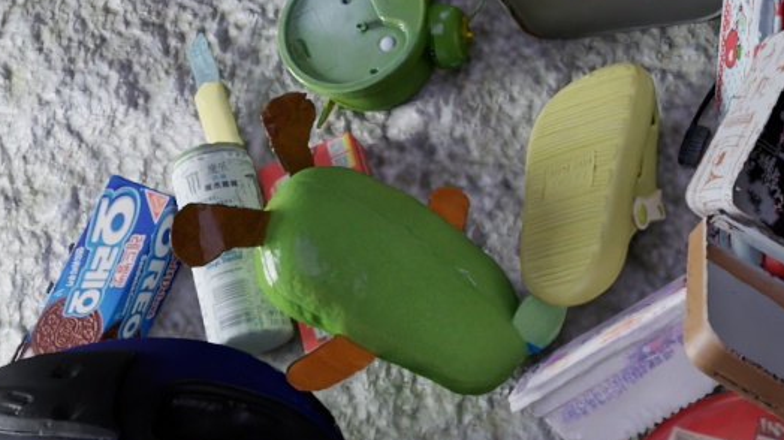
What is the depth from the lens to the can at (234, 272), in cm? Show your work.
Edges: (205, 143), (259, 355)
Physical size across the view ≈ 15.5 cm
Apparent size = √((259 - 205)² + (355 - 143)²) = 219 px
Focal length ≈ 1370 px
Depth = focal length × physical size / apparent size = 1370 × 15.5 / 219 = 97.0 cm
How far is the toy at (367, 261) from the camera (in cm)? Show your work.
Edges: (263, 111), (505, 380)
Physical size across the view ≈ 23.6 cm
Apparent size = √((505 - 263)² + (380 - 111)²) = 362 px
Depth = focal length × physical size / apparent size = 1370 × 23.6 / 362 = 89.3 cm
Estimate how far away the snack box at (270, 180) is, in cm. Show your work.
Edges: (274, 161), (320, 346)
Physical size across the view ≈ 13.5 cm
Apparent size = √((320 - 274)² + (346 - 161)²) = 191 px
Depth = focal length × physical size / apparent size = 1370 × 13.5 / 191 = 96.8 cm
